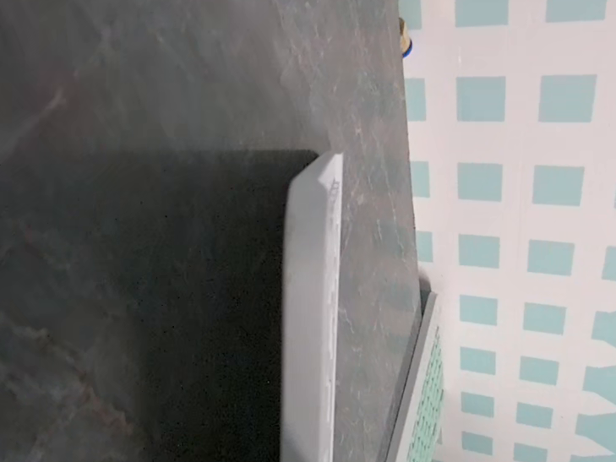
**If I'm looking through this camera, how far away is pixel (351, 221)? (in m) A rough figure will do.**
0.26 m

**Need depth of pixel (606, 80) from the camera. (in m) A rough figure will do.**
0.33 m

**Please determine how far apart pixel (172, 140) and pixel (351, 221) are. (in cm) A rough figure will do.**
14 cm

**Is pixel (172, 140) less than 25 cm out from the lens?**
Yes

